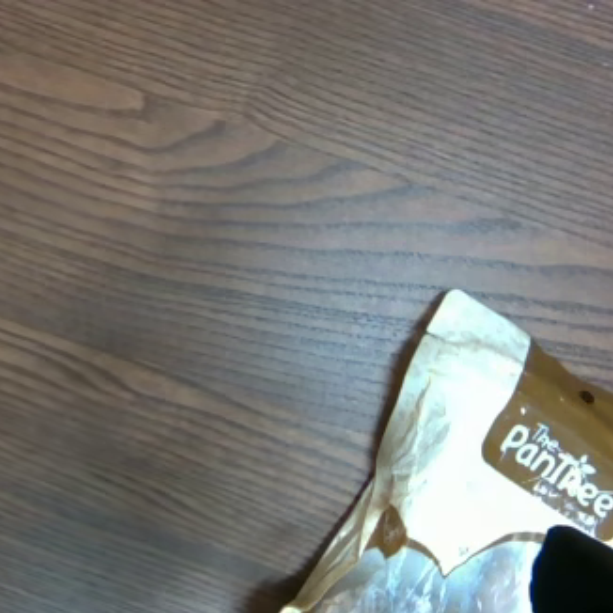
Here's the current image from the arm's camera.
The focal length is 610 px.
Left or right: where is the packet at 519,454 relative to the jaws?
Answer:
right
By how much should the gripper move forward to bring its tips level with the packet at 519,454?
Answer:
roughly 14.0 cm
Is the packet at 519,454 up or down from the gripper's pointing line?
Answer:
down
